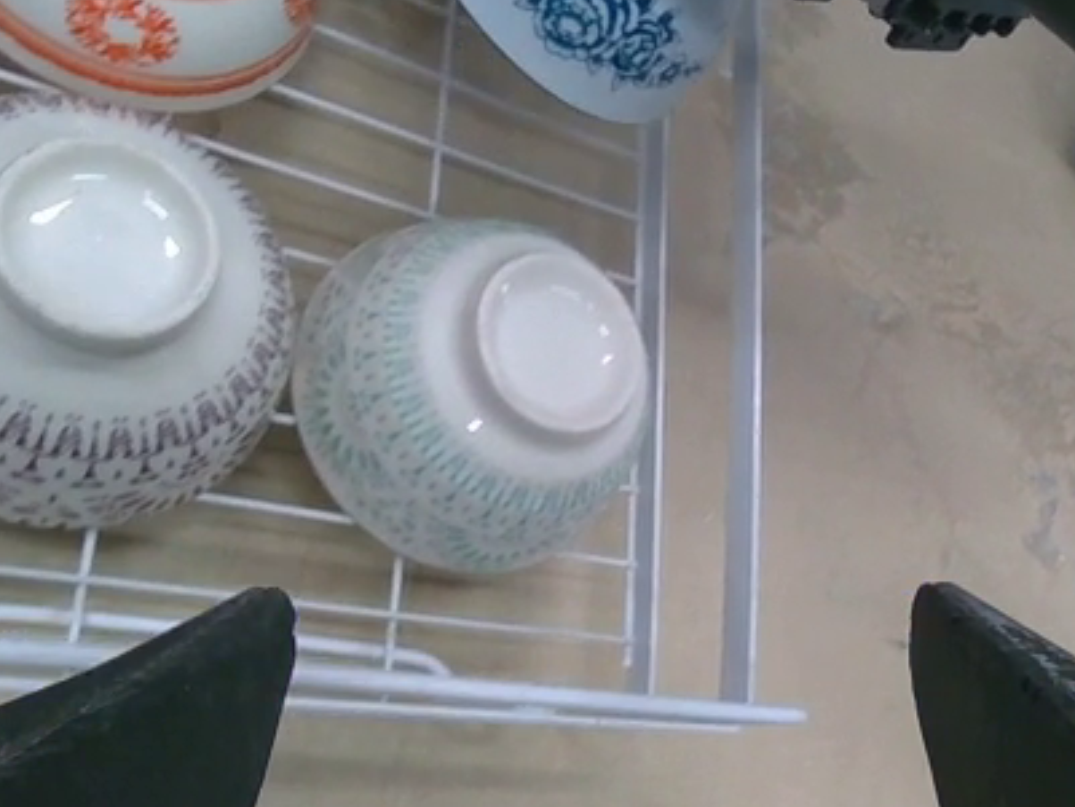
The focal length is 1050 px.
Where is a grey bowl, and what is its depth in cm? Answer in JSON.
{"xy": [54, 304], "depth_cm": 22.1}
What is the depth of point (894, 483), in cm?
51.7
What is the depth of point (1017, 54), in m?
0.666
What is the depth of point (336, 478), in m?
0.302
